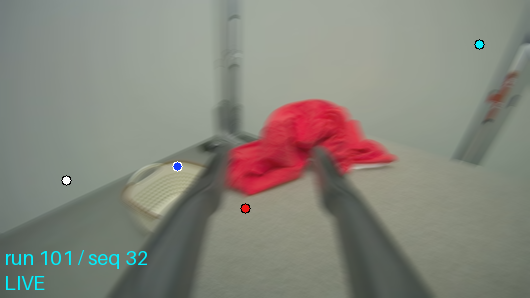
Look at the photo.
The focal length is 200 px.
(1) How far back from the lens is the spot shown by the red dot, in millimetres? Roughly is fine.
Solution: About 297 millimetres
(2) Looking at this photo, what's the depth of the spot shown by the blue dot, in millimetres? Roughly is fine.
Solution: About 745 millimetres
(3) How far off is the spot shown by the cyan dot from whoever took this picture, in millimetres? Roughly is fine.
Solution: About 555 millimetres
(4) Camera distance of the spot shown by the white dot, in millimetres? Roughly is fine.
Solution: About 594 millimetres
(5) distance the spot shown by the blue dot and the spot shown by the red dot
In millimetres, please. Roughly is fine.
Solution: About 536 millimetres
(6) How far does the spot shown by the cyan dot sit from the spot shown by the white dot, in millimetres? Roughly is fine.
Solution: About 1304 millimetres
